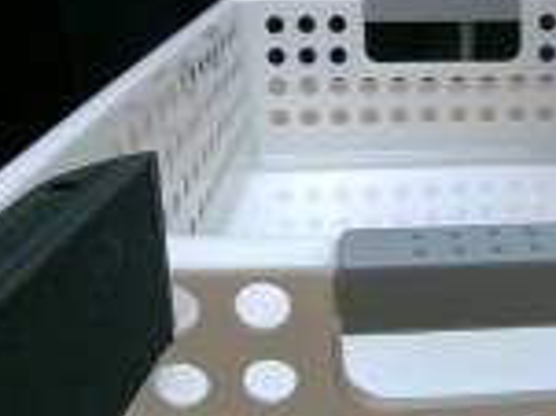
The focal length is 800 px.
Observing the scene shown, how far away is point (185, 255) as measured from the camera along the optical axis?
0.142 m

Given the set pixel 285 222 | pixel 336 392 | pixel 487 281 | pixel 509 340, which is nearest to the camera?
pixel 487 281

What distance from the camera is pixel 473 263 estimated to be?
123 millimetres

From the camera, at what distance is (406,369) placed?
252mm

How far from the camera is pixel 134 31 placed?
5.197 feet

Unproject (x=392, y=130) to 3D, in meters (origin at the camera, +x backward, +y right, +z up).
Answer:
(-0.405, 0.058, 0.039)

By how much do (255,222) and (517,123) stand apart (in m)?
0.145

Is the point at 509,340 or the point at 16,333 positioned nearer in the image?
the point at 16,333

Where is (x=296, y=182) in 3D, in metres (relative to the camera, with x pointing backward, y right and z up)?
(-0.391, 0.010, 0.013)

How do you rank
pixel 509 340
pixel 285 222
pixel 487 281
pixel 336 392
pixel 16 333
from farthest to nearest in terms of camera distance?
pixel 285 222 → pixel 509 340 → pixel 336 392 → pixel 487 281 → pixel 16 333

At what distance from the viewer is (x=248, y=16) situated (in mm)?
391

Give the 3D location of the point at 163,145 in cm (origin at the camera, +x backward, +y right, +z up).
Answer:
(-26.5, -3.4, 2.0)

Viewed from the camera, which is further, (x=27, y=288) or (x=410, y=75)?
(x=410, y=75)

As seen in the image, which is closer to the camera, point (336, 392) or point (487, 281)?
point (487, 281)

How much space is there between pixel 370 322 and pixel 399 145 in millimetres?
283

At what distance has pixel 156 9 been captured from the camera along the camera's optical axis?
5.136 feet

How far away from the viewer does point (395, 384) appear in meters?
0.246

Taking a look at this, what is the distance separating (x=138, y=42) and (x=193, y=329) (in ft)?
4.928

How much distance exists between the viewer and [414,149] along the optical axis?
40.6 cm

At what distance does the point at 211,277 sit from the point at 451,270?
4.1 centimetres

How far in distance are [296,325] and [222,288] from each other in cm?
1.4

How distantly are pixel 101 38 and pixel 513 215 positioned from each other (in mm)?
1364

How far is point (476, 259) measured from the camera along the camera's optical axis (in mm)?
124
